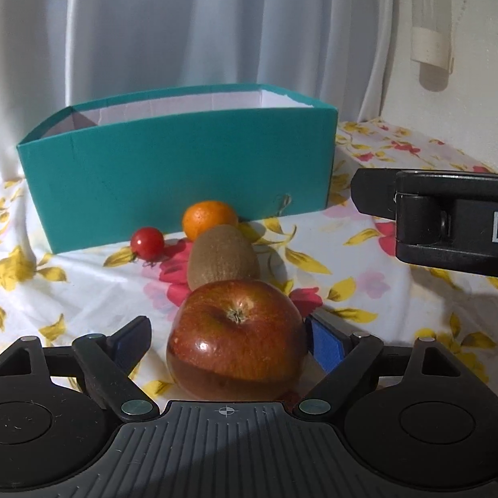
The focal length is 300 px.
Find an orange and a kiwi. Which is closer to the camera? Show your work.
Orange: at (210, 219), depth ~ 23.4 cm
Kiwi: at (223, 257), depth ~ 18.8 cm
Comparison: 18.8 < 23.4
Answer: kiwi
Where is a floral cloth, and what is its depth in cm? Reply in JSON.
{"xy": [23, 287], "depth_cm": 20.8}
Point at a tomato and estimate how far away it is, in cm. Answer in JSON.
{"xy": [147, 242], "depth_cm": 23.4}
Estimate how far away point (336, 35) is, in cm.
48.8
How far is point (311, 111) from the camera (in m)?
0.23
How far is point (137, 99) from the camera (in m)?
0.37
